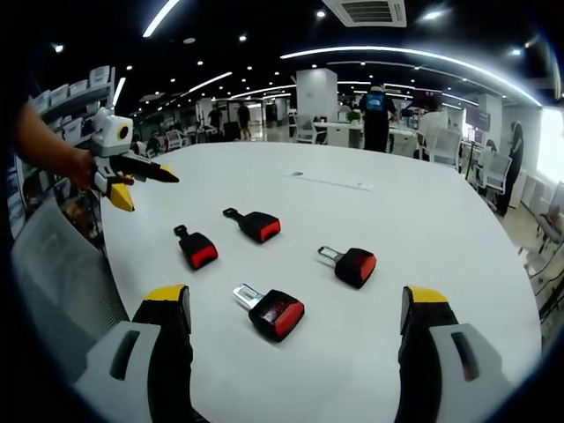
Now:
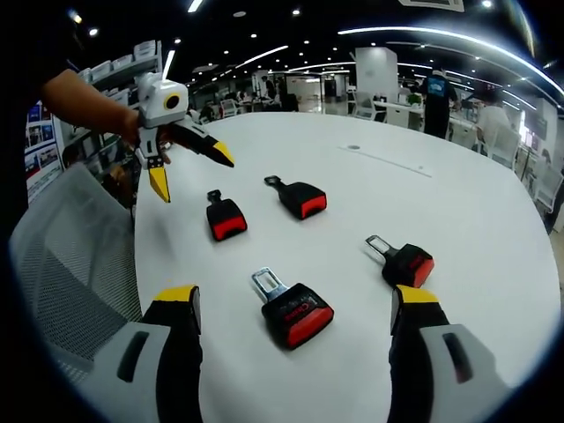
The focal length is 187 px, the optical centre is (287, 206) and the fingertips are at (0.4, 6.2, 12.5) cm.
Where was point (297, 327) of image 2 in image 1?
[280, 319]
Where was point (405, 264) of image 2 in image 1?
[352, 263]
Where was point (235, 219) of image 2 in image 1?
[207, 249]
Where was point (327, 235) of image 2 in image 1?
[285, 252]
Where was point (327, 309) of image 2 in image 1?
[299, 303]
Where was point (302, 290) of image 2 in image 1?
[276, 294]
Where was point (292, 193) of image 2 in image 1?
[250, 222]
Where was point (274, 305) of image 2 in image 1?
[257, 308]
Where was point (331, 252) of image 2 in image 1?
[291, 264]
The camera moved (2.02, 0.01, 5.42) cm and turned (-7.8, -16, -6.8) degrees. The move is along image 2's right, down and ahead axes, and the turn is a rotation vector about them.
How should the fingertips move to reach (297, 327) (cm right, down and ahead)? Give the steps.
In image 1: (280, 319)
Lens distortion: large, but it has little effect on this depth
With the camera's turn undone = (280, 319) rotated by (7.8, 16, 6.8) degrees = (320, 290)
Disparity in y = 290 − 327 = -37 px
Pixels from centre = 290 − 206 = 84 px
Depth = (focal length × move down − pixels from centre × move ahead) / disparity = (187 × 0.01 − 84 × 5.42) / (-37) = (1.87 − 455.28) / (-37) = -453.41 / (-37) = 12.3 cm
Right of the camera ≈ 0.7 cm
Down from the camera ≈ 9.4 cm
From the fingertips = (right, down, depth) − fingertips = (0.7, 9.4, 12.3) − (0.4, 6.2, 12.5) = (0.3, 3.2, -0.2) cm
Between the fingers? no
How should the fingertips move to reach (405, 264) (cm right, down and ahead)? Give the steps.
In image 1: (352, 263)
Lens distortion: too large to triangulate
Depth by eye ≈ 15.1 cm
Right of the camera ≈ 11.6 cm
Down from the camera ≈ 5.7 cm
From the fingertips = (right, down, depth) − fingertips = (11.6, 5.7, 15.1) − (0.4, 6.2, 12.5) = (11.2, -0.5, 2.6) cm
Between the fingers? no
